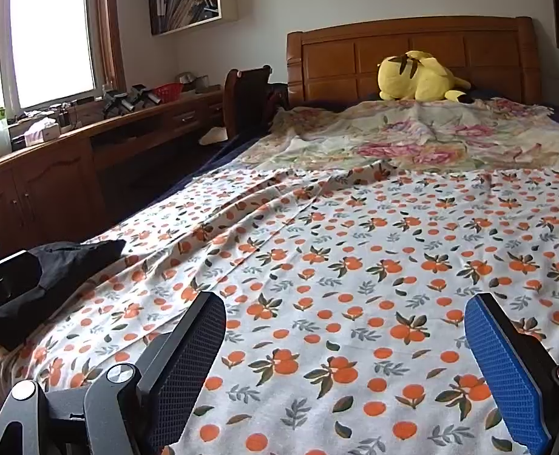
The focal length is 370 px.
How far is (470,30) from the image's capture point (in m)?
1.648

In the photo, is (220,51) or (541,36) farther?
(220,51)

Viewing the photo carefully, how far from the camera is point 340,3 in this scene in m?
1.848

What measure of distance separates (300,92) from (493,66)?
42.89 inches

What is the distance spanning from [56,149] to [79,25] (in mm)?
1076

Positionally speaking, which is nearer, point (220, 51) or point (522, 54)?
point (522, 54)

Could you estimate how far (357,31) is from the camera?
1.833 m

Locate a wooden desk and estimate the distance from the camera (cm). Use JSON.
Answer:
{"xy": [45, 174], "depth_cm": 126.9}

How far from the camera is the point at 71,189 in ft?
4.616

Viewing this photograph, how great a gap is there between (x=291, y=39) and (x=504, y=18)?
1.218 metres

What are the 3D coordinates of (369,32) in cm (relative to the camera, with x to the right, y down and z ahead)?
(45.9, -105.4, 181.7)

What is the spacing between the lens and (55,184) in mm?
1325

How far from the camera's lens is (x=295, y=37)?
1955 millimetres

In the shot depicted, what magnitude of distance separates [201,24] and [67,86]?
0.920 meters

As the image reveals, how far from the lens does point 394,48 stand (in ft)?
5.906

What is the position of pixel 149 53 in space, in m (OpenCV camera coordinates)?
(-0.936, -1.150, 2.307)

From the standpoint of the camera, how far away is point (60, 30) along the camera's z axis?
1720 millimetres
